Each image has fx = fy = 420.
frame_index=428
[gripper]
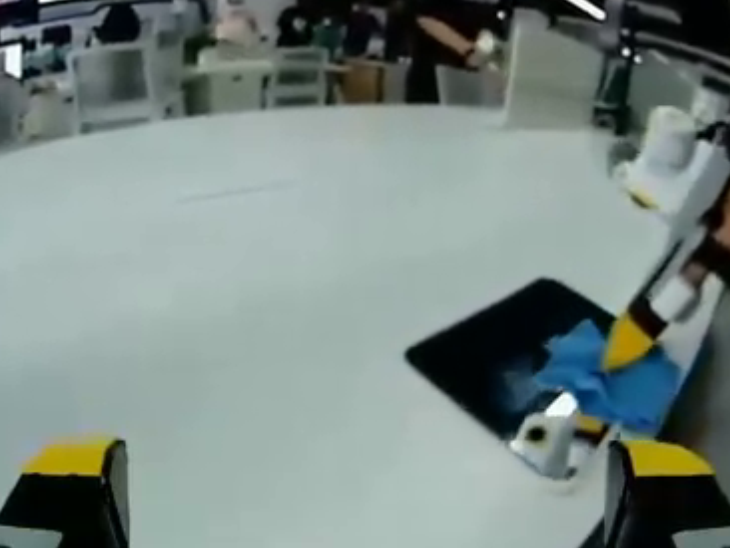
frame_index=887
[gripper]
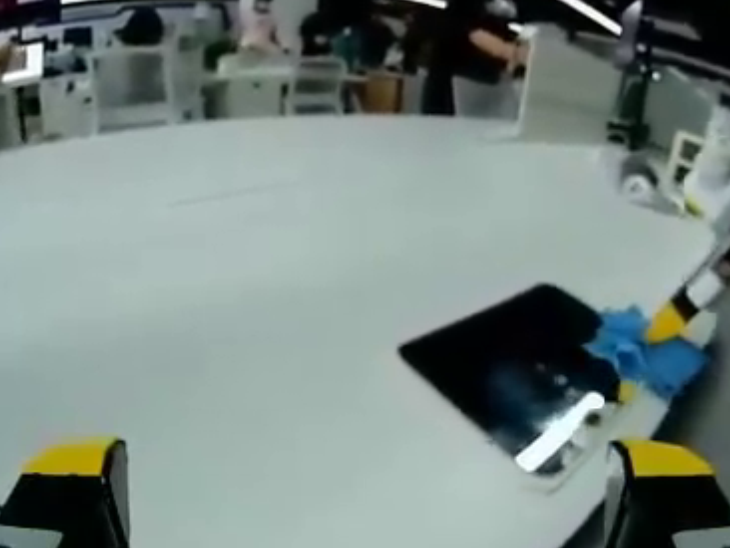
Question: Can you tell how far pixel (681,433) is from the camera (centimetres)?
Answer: In camera coordinates, pixel (681,433) has a depth of 26.1 cm.

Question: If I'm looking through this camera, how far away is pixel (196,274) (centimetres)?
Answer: The image puts pixel (196,274) at a depth of 40.3 cm.

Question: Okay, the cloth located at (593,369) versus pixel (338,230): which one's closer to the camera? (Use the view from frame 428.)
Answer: Of the two, the cloth located at (593,369) and pixel (338,230), the one nearest the camera is the cloth located at (593,369).

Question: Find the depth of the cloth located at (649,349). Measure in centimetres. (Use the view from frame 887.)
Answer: The z-distance from the camera to the cloth located at (649,349) is 32.7 cm.

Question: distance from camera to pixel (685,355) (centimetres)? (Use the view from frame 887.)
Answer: The camera sees pixel (685,355) at a depth of 31.8 cm.

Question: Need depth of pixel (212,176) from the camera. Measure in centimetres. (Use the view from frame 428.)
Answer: The depth of pixel (212,176) is 64.5 cm.

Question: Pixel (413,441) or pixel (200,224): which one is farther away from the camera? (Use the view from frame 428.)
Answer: Measured from the camera, the farther of pixel (413,441) and pixel (200,224) is pixel (200,224).

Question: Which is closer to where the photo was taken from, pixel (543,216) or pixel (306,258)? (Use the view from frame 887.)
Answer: Between pixel (543,216) and pixel (306,258), the lens is nearest to pixel (306,258).

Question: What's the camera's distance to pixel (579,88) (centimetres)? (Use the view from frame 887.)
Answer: Looking through the camera, pixel (579,88) is about 129.6 cm away.

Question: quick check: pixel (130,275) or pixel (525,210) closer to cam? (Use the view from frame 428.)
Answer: Measured from the camera, the closer of pixel (130,275) and pixel (525,210) is pixel (130,275).

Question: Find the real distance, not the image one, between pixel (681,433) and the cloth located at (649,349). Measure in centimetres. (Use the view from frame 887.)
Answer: The straight-line distance between pixel (681,433) and the cloth located at (649,349) is 9.1 cm.

